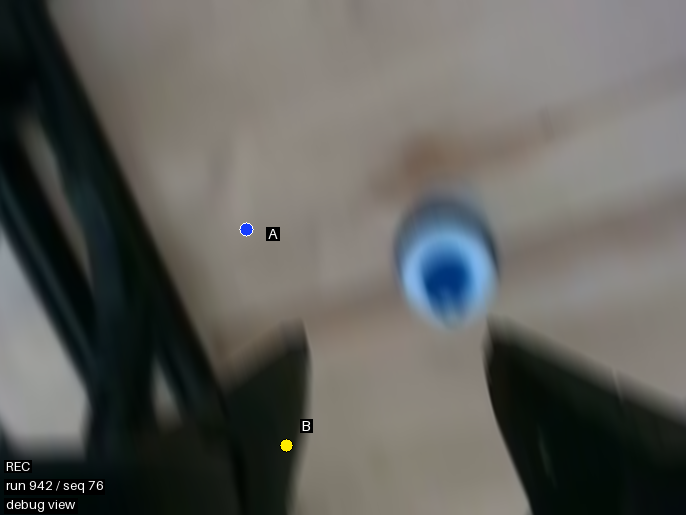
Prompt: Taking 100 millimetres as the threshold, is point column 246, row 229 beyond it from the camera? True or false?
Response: True.

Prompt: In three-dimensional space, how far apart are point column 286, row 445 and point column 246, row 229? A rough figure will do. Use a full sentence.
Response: The actual distance between point column 286, row 445 and point column 246, row 229 is close to 202 millimetres.

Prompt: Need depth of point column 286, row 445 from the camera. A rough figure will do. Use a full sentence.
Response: In camera coordinates, point column 286, row 445 has a depth of 83 millimetres.

